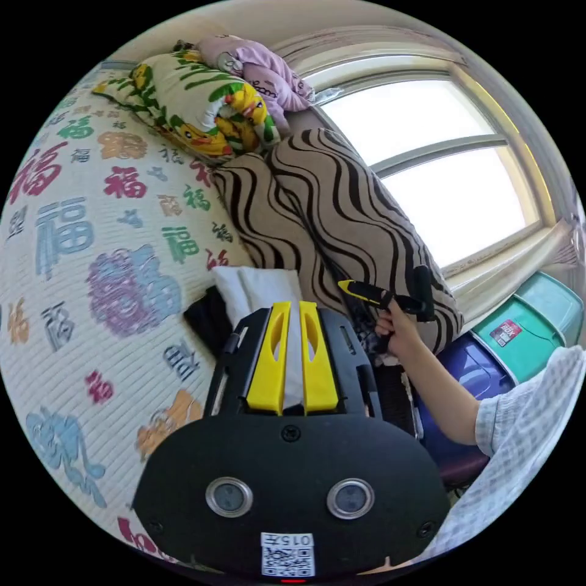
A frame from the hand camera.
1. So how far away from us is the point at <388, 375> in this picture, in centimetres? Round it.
~50 cm
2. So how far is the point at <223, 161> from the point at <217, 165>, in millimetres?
~26 mm
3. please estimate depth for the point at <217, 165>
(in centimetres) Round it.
~45 cm
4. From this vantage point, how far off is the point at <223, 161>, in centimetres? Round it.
~45 cm
